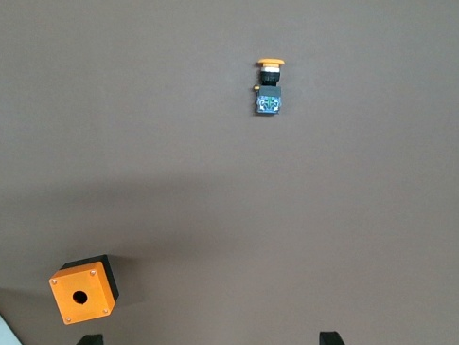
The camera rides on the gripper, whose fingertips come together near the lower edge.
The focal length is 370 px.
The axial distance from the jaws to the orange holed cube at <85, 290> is 14.7 inches.
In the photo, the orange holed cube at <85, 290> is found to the left of the gripper.
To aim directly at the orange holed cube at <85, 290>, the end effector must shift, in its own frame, down.
